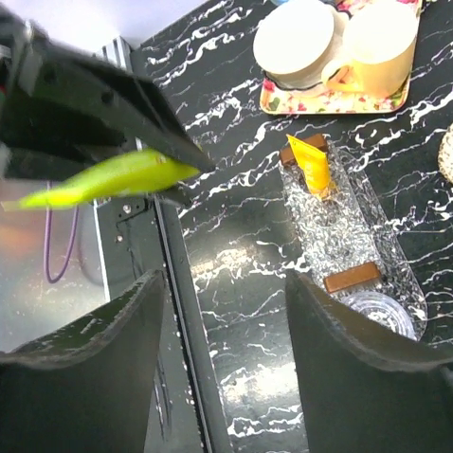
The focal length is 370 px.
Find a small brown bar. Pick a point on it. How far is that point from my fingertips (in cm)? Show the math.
Where the fingertips would meet: pixel (226, 279), depth ≈ 14.9 cm
Small brown bar: pixel (367, 272), depth ≈ 40.0 cm
Ahead = object depth - fingertip depth = 40.0 - 14.9 = 25.1 cm
Right of the fingertips ≈ 14.9 cm
Down from the fingertips ≈ 2.5 cm
Straight-line distance = √(ahead² + right² + down²) = √(25.1² + 14.9² + 2.5²) = 29.3 cm
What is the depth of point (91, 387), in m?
0.069
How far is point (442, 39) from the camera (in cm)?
50.3
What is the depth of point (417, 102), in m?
0.499
